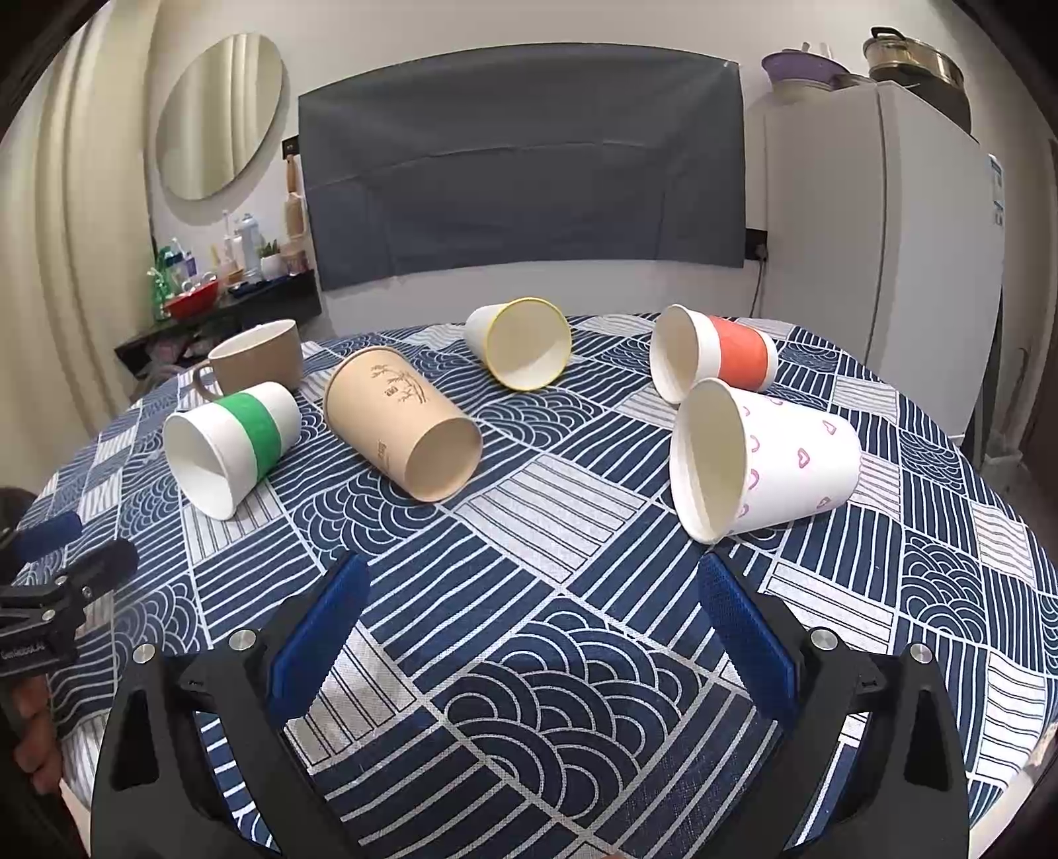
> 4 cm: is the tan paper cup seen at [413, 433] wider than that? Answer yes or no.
yes
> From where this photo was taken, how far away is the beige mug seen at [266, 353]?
~0.31 m
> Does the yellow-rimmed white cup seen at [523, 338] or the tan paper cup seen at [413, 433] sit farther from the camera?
the yellow-rimmed white cup
